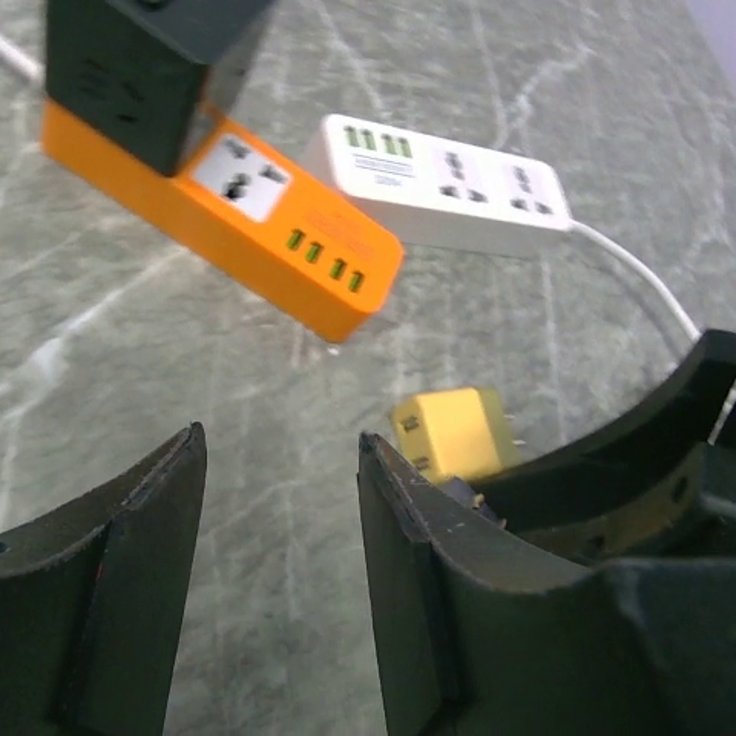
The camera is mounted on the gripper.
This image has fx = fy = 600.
In a copy of this image mirrored top-to-bottom, is the plug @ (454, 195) to the right or left of the yellow adapter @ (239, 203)?

right

To widen the gap between the yellow adapter and the plug by nudging only the plug, which side of the plug do you touch, right or left, in the camera's view?

left

